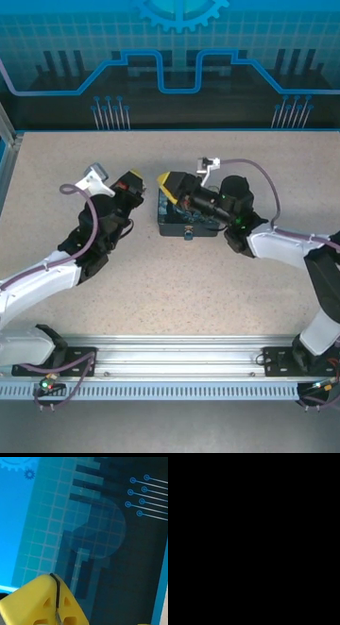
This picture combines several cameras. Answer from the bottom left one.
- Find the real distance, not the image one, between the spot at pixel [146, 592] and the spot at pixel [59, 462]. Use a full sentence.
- Taking depth into account, the spot at pixel [146, 592] and the spot at pixel [59, 462] are 453mm apart.
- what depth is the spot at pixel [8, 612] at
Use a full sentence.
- The camera is separated from the spot at pixel [8, 612] by 134mm.
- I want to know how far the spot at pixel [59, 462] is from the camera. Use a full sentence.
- The distance between the lens and the spot at pixel [59, 462] is 684mm.
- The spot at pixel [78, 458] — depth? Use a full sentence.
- From the look of it, the spot at pixel [78, 458] is 689mm from the camera.
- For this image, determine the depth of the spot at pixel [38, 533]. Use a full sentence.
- From the look of it, the spot at pixel [38, 533] is 667mm from the camera.
